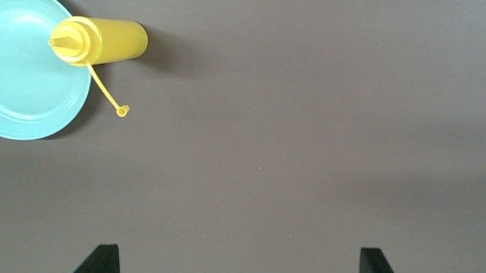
distance from camera to the thin yellow strap @ column 122, row 109, in meters? Leave out the unit.
0.410
Is it a move to the right to line the TCP up with the thin yellow strap @ column 122, row 109? Reply YES or NO.
NO.
